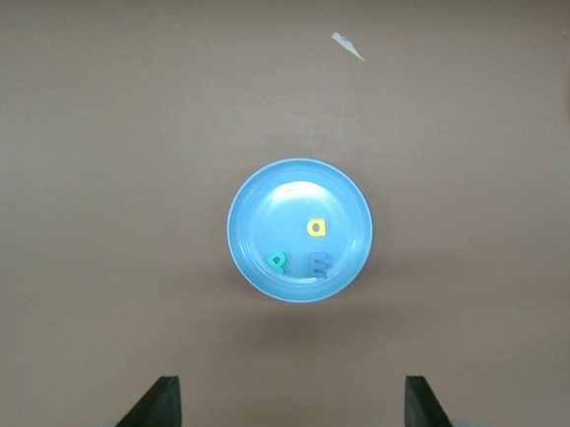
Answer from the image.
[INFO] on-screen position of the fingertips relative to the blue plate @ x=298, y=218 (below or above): Below.
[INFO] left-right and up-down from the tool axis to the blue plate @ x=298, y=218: Left 18 mm; up 59 mm.
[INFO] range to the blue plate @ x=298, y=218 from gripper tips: 388 mm.
